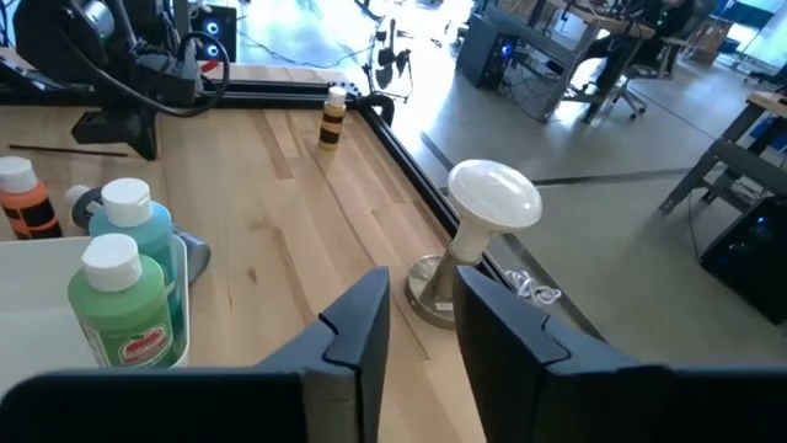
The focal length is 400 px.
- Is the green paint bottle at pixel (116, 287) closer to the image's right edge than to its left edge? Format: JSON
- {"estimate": "no"}
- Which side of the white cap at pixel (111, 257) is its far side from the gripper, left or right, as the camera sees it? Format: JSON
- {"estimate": "left"}
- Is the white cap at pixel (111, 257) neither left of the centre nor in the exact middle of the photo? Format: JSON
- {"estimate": "no"}
